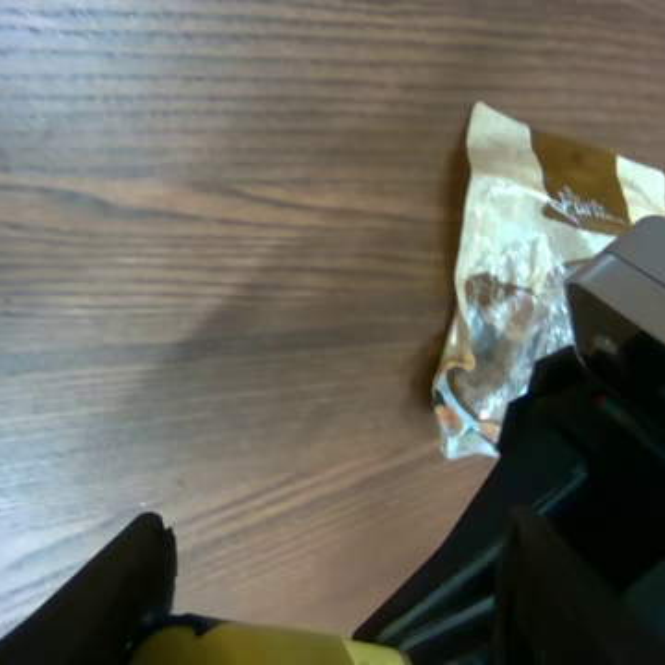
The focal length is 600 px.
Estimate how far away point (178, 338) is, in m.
0.28
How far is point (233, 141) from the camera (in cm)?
25.8
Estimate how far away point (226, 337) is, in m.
0.29
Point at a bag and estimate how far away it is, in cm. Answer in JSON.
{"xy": [531, 241], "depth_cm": 33.3}
